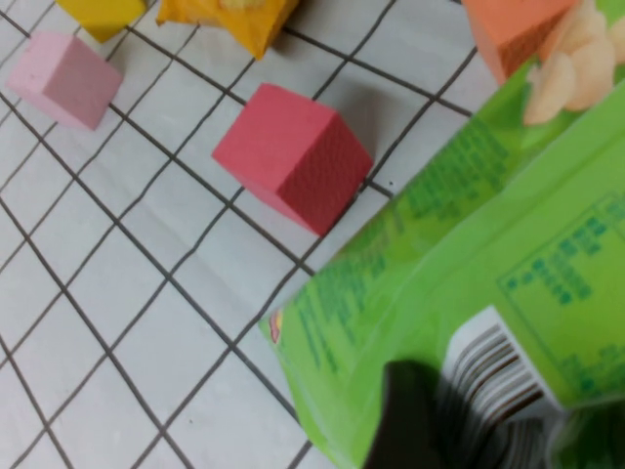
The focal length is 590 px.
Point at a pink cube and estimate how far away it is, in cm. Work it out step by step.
Pixel: (289, 147)
Edge pixels: (239, 115), (354, 194)
Apparent size = √((354 - 239)² + (194 - 115)²) = 140 px
Real size ≈ 5.0 cm
Depth = focal length × real size / apparent size = 590 × 5.0 / 140 = 21.1 cm
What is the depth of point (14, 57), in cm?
37.6
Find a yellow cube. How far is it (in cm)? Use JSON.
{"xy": [103, 19], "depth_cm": 32.4}
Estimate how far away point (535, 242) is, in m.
0.095
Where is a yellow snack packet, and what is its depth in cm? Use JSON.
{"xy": [255, 21], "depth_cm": 25.3}
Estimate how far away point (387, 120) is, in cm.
22.9
